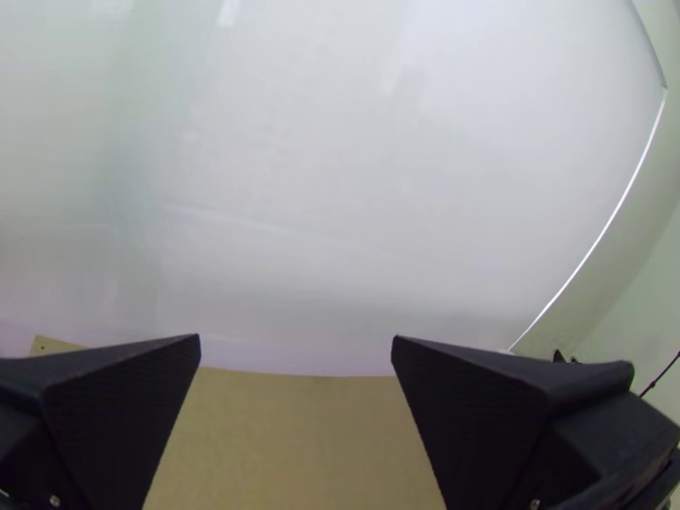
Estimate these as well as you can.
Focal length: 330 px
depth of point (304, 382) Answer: about 63.5 centimetres
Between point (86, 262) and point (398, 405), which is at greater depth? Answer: point (398, 405)
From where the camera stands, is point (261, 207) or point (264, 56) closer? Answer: point (264, 56)
